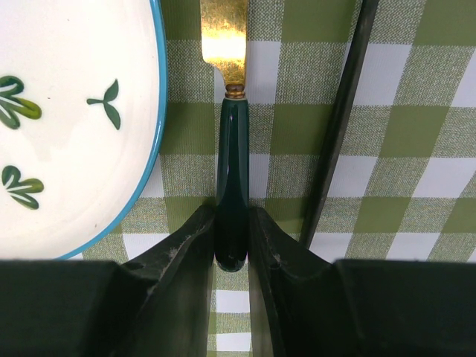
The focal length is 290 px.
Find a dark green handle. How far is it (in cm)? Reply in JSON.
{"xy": [233, 148], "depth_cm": 11.4}
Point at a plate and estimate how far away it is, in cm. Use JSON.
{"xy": [83, 63], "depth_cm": 10.3}
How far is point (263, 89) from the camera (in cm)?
11.7
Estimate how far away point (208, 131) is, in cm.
12.6
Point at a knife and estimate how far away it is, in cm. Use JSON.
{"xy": [224, 16], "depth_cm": 9.5}
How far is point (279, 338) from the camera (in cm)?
6.8
